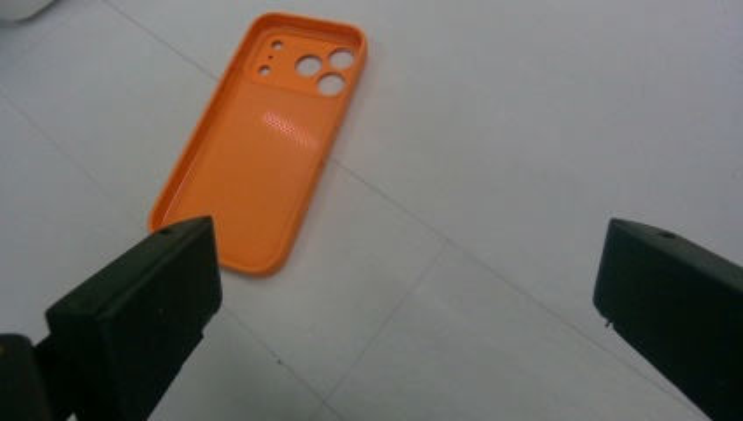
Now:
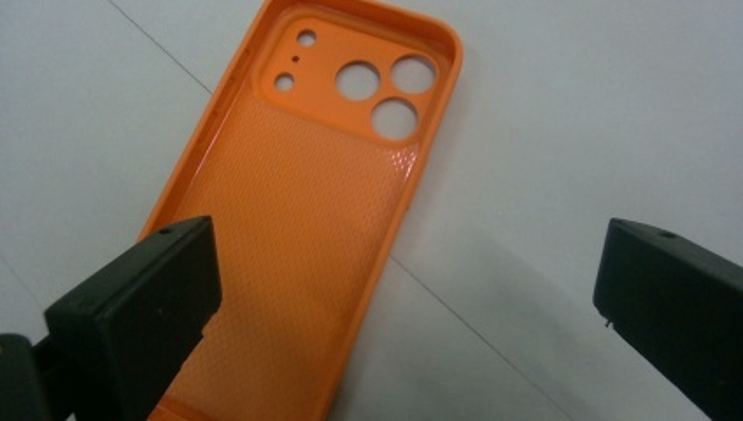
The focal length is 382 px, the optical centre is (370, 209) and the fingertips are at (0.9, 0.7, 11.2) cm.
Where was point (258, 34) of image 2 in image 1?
[247, 43]
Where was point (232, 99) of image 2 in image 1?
[233, 80]
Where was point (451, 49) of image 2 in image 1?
[359, 39]
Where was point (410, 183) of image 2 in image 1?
[341, 113]
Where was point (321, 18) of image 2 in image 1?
[286, 33]
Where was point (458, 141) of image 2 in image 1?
[370, 92]
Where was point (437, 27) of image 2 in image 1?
[351, 28]
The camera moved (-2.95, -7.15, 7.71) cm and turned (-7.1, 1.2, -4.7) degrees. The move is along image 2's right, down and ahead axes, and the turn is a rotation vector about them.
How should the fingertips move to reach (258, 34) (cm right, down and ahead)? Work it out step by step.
Same point in image 1: (247, 43)
Lens distortion: small
Without the rotation = (247, 43) rotated by (7.1, -1.2, 4.7) degrees = (247, -29)
Disparity in y = -29 - 34 = -63 px
Pixels from centre = -29 - 209 = -238 px
Depth = (focal length · move down - pixels from centre · move ahead) / disparity = (382 · (-7.15) - (-238) · 7.71) / (-63) = (-2731.3 - (-1834.98)) / (-63) = -896.32 / (-63) = 14.2 cm
Right of the camera = (x - centre x) · depth / focal length = (258 - 370) · 14.2 / 382 = -4.2 cm
Down from the camera = (y - centre y) · depth / focal length = (34 - 209) · 14.2 / 382 = -6.5 cm
From the fingertips = (right, down, depth) - fingertips = (-4.2, -6.5, 14.2) - (0.9, 0.7, 11.2) = (-5.1, -7.2, 3.0) cm
Between the fingers? no
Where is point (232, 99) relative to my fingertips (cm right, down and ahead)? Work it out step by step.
Same point in image 1: (233, 80)
Lens distortion: small
Without the rotation = (233, 80) rotated by (7.1, -1.2, 4.7) degrees = (230, 11)
Disparity in y = 11 - 99 = -88 px
Pixels from centre = 11 - 209 = -198 px
Depth = (focal length · move down - pixels from centre · move ahead) / disparity = (382 · (-7.15) - (-198) · 7.71) / (-88) = (-2731.3 - (-1526.58)) / (-88) = -1204.72 / (-88) = 13.7 cm
Right of the camera = (x - centre x) · depth / focal length = (232 - 370) · 13.7 / 382 = -4.9 cm
Down from the camera = (y - centre y) · depth / focal length = (99 - 209) · 13.7 / 382 = -3.9 cm
From the fingertips = (right, down, depth) - fingertips = (-4.9, -3.9, 13.7) - (0.9, 0.7, 11.2) = (-5.8, -4.6, 2.5) cm
Between the fingers? no
